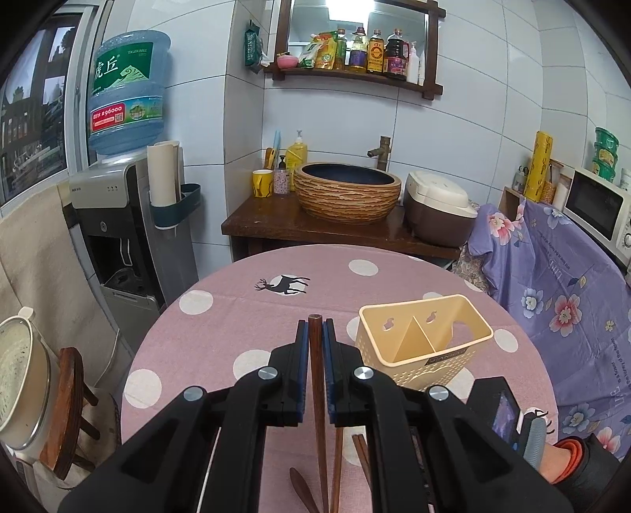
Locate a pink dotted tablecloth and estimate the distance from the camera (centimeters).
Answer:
[236, 316], 40.5 centimeters

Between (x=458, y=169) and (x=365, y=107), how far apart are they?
0.537 m

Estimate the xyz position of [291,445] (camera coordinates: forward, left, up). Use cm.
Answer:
(22.9, 2.9, -21.6)

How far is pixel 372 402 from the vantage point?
66 millimetres

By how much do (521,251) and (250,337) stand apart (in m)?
0.916

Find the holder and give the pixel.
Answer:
(425, 332)

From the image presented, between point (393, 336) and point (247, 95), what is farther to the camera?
point (247, 95)

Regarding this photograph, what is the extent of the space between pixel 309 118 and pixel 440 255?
2.557ft

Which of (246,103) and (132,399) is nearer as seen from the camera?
(132,399)

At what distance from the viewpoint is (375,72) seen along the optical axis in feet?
2.352

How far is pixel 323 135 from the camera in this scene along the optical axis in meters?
0.960

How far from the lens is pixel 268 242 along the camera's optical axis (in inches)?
30.91

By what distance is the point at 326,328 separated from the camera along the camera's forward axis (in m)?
0.113

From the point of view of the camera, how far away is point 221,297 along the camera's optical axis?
0.441m

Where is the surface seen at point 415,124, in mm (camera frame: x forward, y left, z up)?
(883, -448, 632)

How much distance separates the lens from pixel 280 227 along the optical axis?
2.364ft

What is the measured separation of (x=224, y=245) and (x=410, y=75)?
1.007 meters

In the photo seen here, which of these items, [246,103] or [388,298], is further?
[246,103]

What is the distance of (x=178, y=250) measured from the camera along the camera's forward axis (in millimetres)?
748
